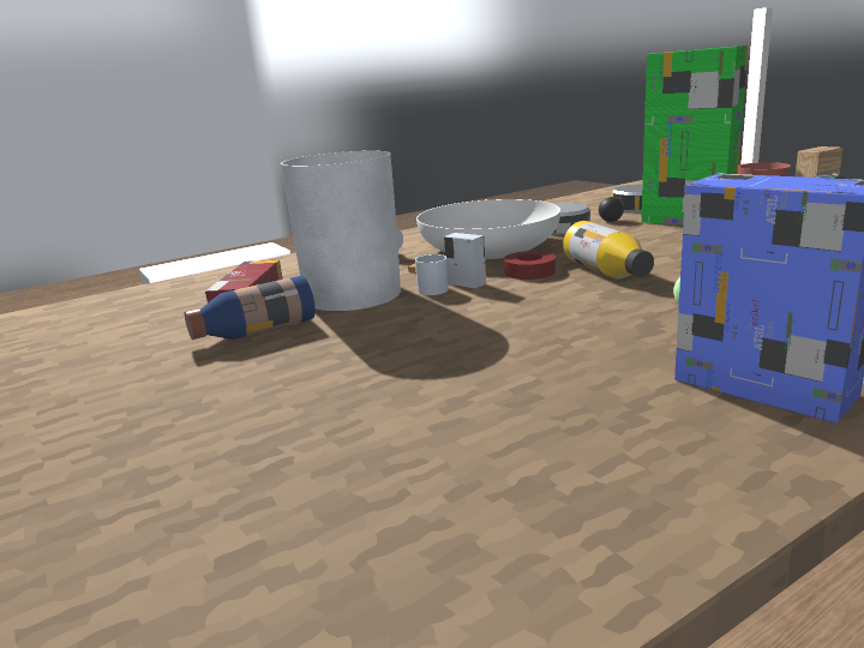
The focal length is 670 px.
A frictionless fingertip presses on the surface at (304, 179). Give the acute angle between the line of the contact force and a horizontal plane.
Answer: About 0°.
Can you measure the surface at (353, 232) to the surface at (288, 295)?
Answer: About 10 centimetres.
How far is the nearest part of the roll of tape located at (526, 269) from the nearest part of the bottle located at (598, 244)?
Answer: About 2 centimetres.
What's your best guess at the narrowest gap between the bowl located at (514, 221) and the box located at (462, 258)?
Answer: About 5 centimetres.
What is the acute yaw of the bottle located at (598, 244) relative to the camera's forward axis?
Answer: About 18°.
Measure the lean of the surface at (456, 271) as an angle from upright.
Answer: About 0°.
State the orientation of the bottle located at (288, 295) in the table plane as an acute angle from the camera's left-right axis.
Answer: About 32°.
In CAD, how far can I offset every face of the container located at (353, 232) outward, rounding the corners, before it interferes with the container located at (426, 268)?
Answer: About 2 centimetres.
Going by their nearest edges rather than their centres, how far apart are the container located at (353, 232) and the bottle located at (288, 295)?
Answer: About 2 centimetres.
